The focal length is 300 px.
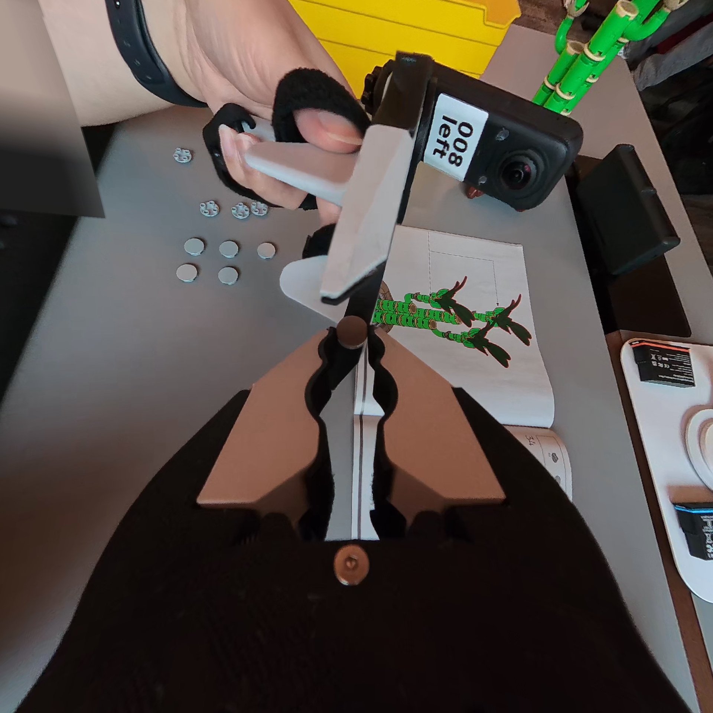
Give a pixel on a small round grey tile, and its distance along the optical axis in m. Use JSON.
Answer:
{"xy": [351, 332], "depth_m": 0.145}

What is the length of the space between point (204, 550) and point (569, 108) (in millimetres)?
405

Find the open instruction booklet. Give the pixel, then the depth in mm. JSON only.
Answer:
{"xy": [463, 308], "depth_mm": 288}

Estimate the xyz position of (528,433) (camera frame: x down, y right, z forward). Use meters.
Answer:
(0.065, 0.146, 0.254)

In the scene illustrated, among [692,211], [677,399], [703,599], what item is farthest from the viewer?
[692,211]

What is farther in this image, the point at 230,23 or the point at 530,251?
the point at 530,251

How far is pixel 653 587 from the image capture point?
0.236 meters

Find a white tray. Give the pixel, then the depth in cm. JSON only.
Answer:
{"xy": [655, 424], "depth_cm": 28.1}

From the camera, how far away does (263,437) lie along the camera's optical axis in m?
0.079

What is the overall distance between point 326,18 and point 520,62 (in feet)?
1.095

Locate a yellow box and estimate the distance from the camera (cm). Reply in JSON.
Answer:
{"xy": [405, 31], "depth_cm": 29.4}

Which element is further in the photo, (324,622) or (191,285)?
(191,285)

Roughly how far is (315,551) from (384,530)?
19.0 cm

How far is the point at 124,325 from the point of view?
231mm

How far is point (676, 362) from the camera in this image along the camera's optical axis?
0.292 metres

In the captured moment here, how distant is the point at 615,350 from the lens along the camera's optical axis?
0.311 m

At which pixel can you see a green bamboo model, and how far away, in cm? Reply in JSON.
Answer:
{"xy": [578, 50], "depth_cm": 24.1}

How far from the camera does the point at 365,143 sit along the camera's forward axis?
0.310 feet

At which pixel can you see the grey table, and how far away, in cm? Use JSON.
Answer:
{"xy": [116, 347], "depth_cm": 22.5}

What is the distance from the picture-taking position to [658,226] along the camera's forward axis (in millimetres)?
289

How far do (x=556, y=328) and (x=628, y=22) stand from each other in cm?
22.2

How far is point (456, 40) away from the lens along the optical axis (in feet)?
0.984

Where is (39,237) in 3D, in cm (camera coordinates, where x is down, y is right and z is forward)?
(-9.0, -23.8, 22.5)
